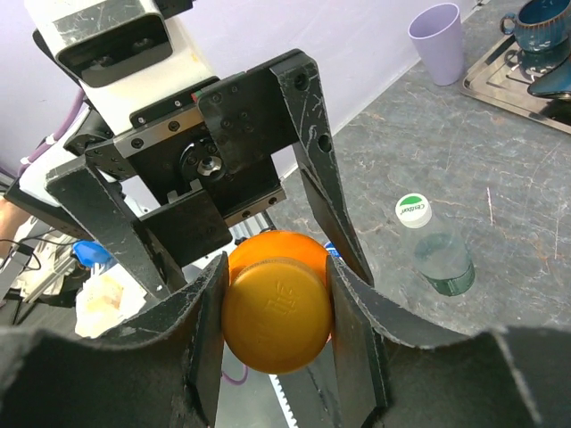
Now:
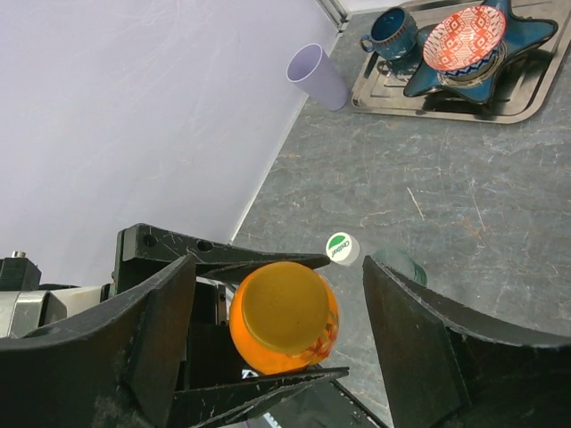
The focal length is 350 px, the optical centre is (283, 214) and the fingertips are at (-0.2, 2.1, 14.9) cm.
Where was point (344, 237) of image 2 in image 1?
[421, 200]
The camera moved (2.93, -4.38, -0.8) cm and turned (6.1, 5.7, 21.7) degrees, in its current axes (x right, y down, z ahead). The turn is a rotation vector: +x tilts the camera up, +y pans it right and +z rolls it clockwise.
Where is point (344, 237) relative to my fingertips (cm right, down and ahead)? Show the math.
In image 1: (421, 200)
Lens distortion: small
Corrected for the turn = (421, 200) rotated by (-6.1, -5.7, -21.7) degrees = (375, 194)
Disparity in y = 194 - 237 = -43 px
Pixels from centre = 194 - 214 = -20 px
Depth = (focal length * move down - pixels from centre * move ahead) / disparity = (350 * (-4.38) - (-20) * (-0.8)) / (-43) = (-1533 - 16) / (-43) = -1549 / (-43) = 36.0 cm
Right of the camera = (x - centre x) * depth / focal length = (344 - 283) * 36.0 / 350 = 6.3 cm
Down from the camera = (y - centre y) * depth / focal length = (237 - 214) * 36.0 / 350 = 2.4 cm
Offset = (right, down, depth) - fingertips = (6.3, 2.4, 36.0) - (-0.2, 2.1, 14.9) = (6.5, 0.3, 21.1) cm
If I closed now, would that point be between the fingertips? no
